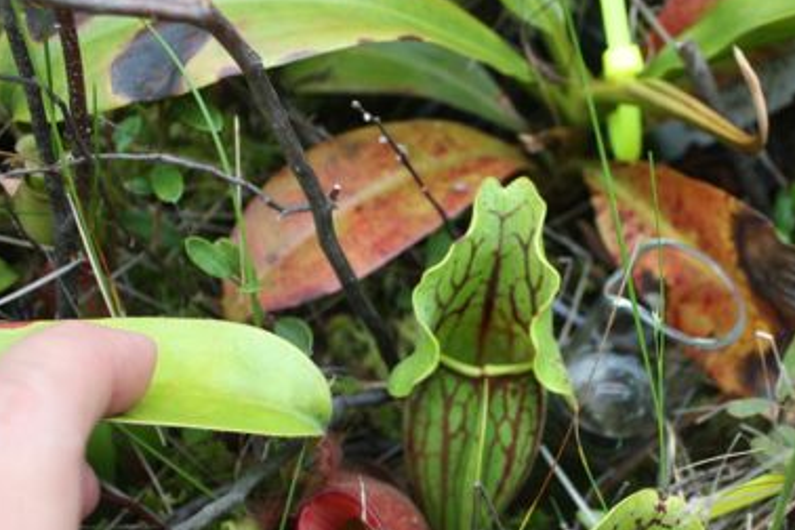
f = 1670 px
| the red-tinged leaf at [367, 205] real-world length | 98 millimetres |
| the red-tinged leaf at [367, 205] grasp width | 42 millimetres |
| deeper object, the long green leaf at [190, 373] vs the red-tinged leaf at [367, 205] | the red-tinged leaf |
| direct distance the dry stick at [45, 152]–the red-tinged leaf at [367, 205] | 103 millimetres |
